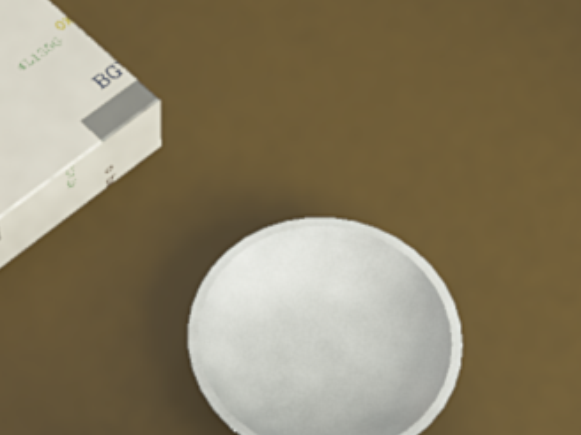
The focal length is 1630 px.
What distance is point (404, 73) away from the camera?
577mm

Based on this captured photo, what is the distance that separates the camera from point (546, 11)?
59.5cm

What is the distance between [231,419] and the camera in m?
0.48

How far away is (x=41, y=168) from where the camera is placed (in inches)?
20.25

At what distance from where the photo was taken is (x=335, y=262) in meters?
0.52

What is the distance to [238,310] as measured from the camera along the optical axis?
1.691 feet
